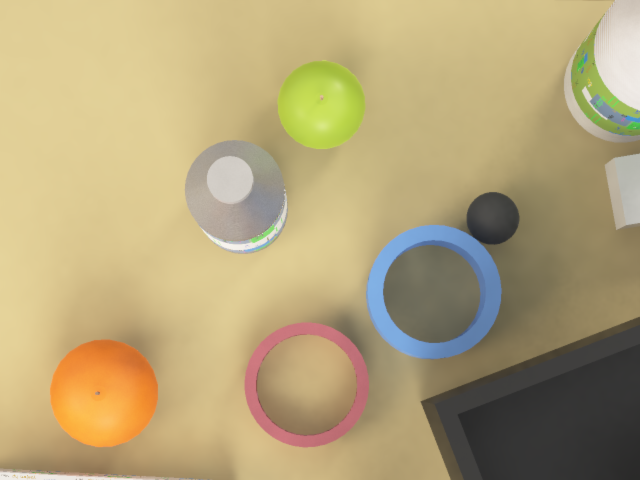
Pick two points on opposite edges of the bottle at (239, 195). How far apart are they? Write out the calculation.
True size: about 6.6 cm
Opposite edges: (199, 224), (278, 168)
Size in pixels = sqrt((278 - 199)^2 + (224 - 168)^2) = 97 px
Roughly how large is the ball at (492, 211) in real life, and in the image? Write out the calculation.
True size: about 3.9 cm
Opposite edges: (492, 192), (492, 244)
Size in pixels = 244 - 192 = 52 px
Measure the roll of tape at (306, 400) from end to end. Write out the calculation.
True size: about 9.2 cm
Opposite edges: (306, 323), (306, 446)
Size in pixels = 446 - 323 = 123 px
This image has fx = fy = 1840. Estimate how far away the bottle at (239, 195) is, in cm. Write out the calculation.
Depth = focal length * true size / size in pixels = 1840 * 6.6 / 97 = 125.2 cm
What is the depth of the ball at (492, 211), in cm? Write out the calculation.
Depth = focal length * true size / size in pixels = 1840 * 3.9 / 52 = 138.0 cm
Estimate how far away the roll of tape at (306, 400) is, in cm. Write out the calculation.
Depth = focal length * true size / size in pixels = 1840 * 9.2 / 123 = 137.6 cm
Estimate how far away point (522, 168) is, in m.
1.408
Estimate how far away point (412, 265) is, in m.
1.402
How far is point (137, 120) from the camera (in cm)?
141.0
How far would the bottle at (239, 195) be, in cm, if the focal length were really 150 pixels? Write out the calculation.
Depth = focal length * true size / size in pixels = 150 * 6.6 / 97 = 10.2 cm
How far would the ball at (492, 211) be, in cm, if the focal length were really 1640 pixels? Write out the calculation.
Depth = focal length * true size / size in pixels = 1640 * 3.9 / 52 = 123.0 cm
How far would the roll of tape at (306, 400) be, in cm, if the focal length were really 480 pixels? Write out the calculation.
Depth = focal length * true size / size in pixels = 480 * 9.2 / 123 = 35.9 cm
